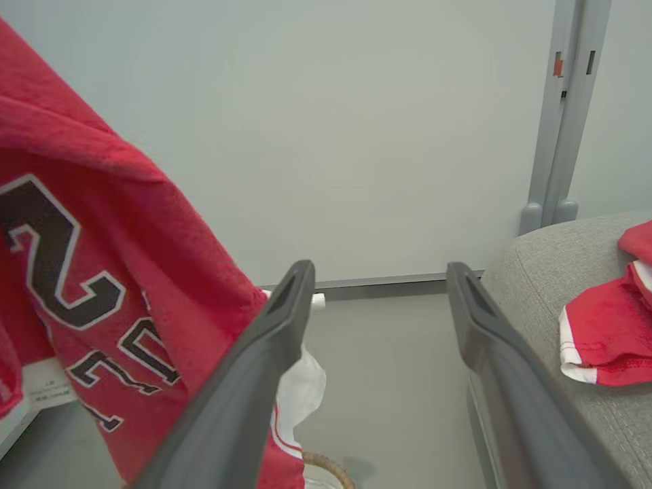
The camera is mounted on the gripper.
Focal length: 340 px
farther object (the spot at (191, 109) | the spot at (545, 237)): the spot at (191, 109)
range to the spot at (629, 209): 57.8 cm
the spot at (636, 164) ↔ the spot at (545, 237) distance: 39.3 cm
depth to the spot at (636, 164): 53.5 cm
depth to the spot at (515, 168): 57.4 cm
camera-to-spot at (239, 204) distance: 69.1 cm
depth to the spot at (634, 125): 50.2 cm
